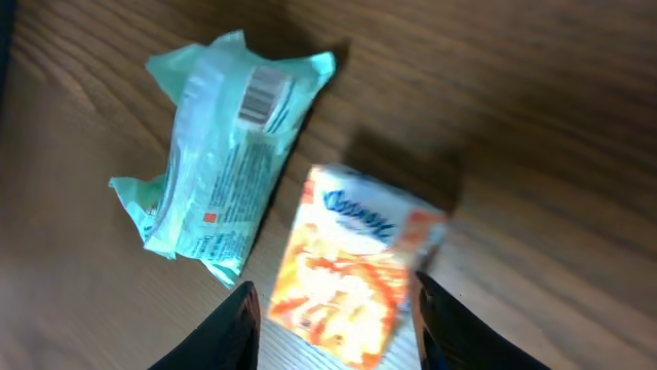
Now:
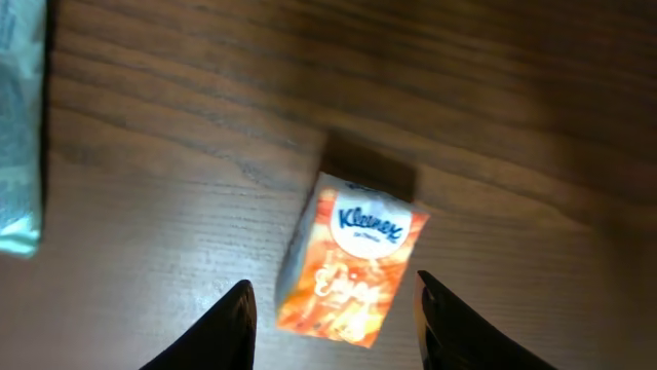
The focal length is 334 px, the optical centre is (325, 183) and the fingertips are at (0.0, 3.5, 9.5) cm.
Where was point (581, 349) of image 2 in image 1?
out of view
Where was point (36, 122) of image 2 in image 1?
[270, 188]
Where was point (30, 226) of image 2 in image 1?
[238, 265]
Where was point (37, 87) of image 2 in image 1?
[282, 161]
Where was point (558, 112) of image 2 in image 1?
out of view
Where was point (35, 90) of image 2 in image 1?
[279, 163]
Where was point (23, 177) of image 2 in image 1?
[246, 230]
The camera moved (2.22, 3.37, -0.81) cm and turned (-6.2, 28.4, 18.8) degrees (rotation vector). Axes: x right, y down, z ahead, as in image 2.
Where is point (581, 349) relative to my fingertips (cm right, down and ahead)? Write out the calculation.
In image 1: out of view, so can't triangulate
Depth ≈ 21.3 cm
Right of the camera ≈ 16.5 cm
Down from the camera ≈ 10.7 cm
From the fingertips = (right, down, depth) - fingertips = (16.5, 10.7, 21.3) - (0.0, 3.5, 9.5) = (16.5, 7.2, 11.8) cm
Between the fingers? no
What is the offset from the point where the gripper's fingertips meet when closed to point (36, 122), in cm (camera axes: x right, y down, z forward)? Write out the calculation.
In image 1: (270, 188)
Lens distortion: small
Corrected for the turn = (270, 188) rotated by (6.2, -28.4, -18.8) degrees = (69, 202)
Disparity in y = 202 - 122 = 80 px
Pixels from centre = 202 - 183 = 19 px
Depth = (focal length × move down - pixels from centre × move ahead) / disparity = (334 × 3.37 - 19 × (-0.81)) / 80 = (1125.58 - (-15.39)) / 80 = 1140.97 / 80 = 14.3 cm
Right of the camera ≈ -12.5 cm
Down from the camera ≈ -2.7 cm
From the fingertips = (right, down, depth) - fingertips = (-12.5, -2.7, 14.3) - (0.0, 3.5, 9.5) = (-12.5, -6.2, 4.8) cm
Between the fingers? no
